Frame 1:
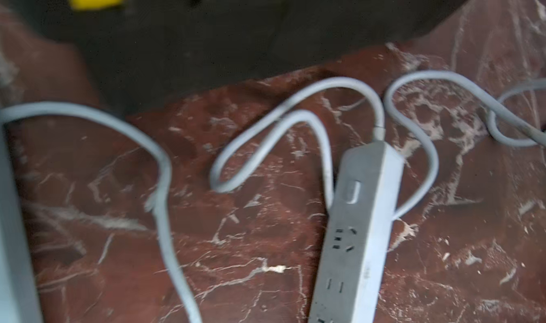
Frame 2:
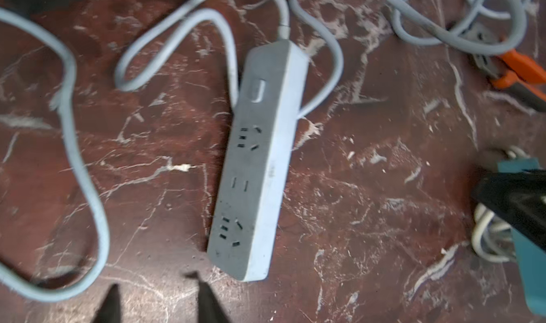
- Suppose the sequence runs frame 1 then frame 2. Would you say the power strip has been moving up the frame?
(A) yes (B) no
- (A) yes
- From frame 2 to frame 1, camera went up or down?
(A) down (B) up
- (B) up
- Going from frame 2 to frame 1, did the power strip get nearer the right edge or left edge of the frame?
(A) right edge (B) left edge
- (A) right edge
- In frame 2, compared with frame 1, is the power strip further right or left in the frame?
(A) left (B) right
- (A) left
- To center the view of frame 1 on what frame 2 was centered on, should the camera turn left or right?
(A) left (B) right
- (B) right
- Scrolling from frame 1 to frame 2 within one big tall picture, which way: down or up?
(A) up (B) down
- (B) down
